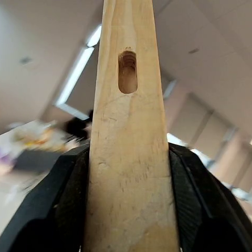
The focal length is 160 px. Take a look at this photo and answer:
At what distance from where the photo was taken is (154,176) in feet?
0.238

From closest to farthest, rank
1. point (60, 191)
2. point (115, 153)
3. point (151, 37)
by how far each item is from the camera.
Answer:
point (60, 191) < point (115, 153) < point (151, 37)

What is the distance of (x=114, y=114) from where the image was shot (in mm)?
87

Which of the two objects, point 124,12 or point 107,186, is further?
point 124,12

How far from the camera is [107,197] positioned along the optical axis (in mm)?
69

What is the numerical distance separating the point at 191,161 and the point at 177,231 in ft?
0.095

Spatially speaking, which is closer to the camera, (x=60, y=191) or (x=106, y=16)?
(x=60, y=191)

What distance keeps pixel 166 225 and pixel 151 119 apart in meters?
0.049

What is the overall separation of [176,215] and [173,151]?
0.028 meters

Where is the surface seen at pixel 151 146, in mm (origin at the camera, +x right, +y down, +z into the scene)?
(13, 10, 79)

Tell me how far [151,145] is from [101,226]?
43 millimetres

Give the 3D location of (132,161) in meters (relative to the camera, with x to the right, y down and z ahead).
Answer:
(0.003, 0.018, 0.076)

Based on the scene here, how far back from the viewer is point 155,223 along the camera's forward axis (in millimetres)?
64

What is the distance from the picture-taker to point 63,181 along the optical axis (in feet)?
0.189

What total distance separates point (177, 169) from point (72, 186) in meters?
0.045

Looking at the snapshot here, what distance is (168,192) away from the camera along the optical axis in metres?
0.070

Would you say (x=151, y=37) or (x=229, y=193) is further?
(x=151, y=37)

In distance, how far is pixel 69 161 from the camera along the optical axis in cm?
6.8

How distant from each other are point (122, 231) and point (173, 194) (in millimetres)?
27

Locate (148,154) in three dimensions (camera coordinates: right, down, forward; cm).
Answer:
(1.1, 1.4, 7.7)

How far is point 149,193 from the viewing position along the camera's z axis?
6.9cm

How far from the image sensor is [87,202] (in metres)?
0.069

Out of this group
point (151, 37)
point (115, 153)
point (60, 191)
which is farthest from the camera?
point (151, 37)
